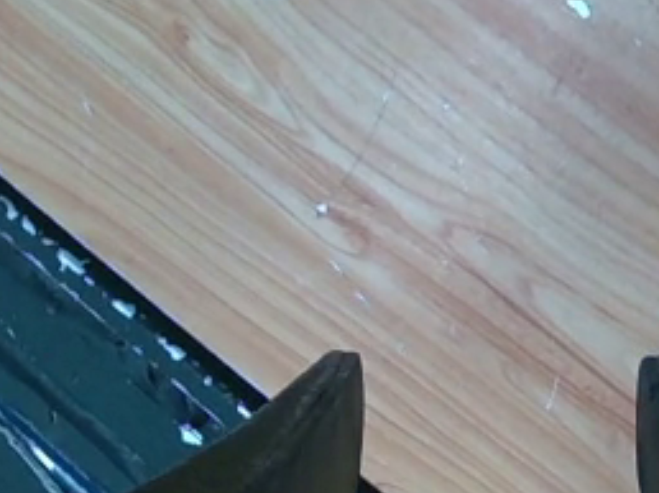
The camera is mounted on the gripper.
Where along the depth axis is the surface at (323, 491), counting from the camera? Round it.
12 centimeters.

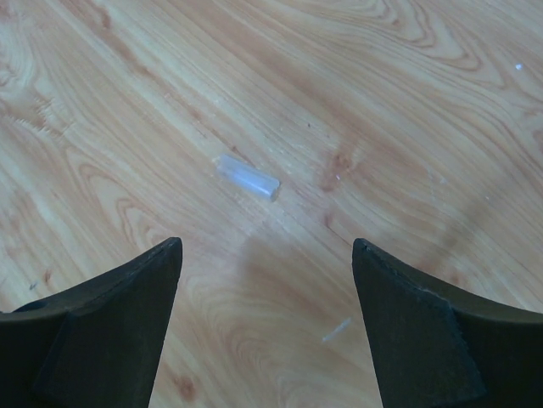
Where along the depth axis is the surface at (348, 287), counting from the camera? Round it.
20 centimeters.

